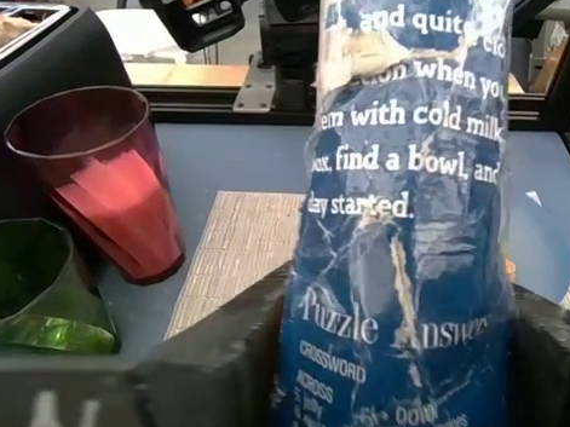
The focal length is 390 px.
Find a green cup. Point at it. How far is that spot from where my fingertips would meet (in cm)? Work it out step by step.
Where the fingertips would meet: at (380, 284), depth ≈ 11.0 cm
Green cup: at (39, 310), depth ≈ 21.7 cm
Ahead = object depth − fingertip depth = 21.7 − 11.0 = 10.7 cm
Right of the fingertips ≈ -18.1 cm
Down from the fingertips ≈ 3.4 cm
Distance = √(ahead² + right² + down²) = √(10.7² + (-18.1)² + 3.4²) = 21.3 cm
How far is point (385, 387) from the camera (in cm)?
7.0
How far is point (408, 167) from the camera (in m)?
0.072
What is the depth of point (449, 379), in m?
0.071
